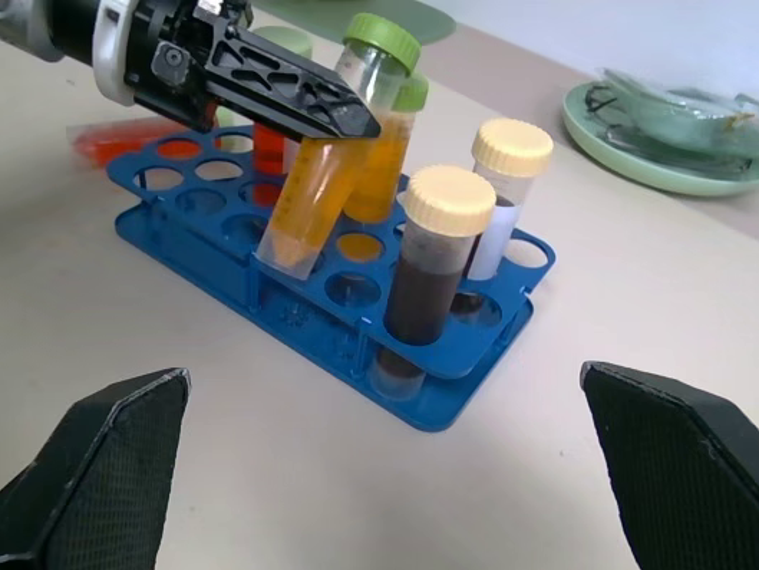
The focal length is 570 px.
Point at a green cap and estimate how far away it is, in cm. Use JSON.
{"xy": [372, 29], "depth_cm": 23.6}
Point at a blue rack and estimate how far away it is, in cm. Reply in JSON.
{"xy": [200, 226], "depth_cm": 29.8}
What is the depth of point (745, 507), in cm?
6.3
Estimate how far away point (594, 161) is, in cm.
50.0
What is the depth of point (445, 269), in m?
0.225
